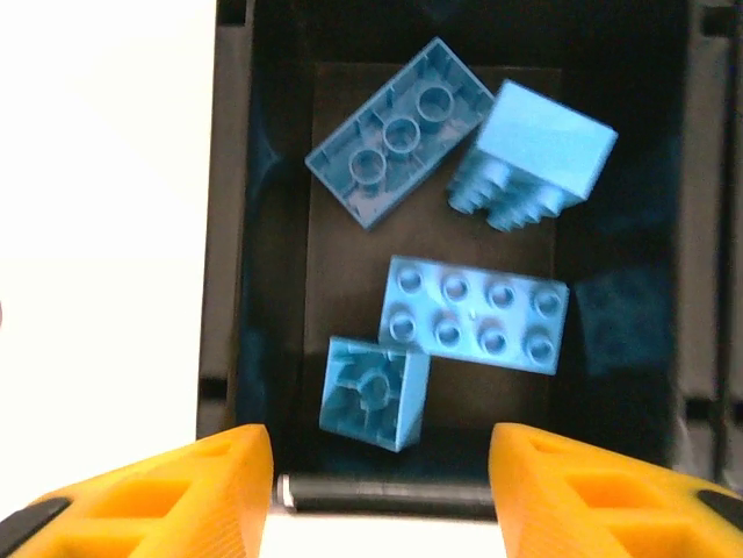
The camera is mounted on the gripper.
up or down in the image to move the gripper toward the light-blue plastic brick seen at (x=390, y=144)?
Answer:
Up.
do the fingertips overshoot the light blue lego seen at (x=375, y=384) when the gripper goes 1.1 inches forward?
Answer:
No.
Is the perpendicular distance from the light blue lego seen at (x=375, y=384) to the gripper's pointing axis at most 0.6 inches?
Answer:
No.
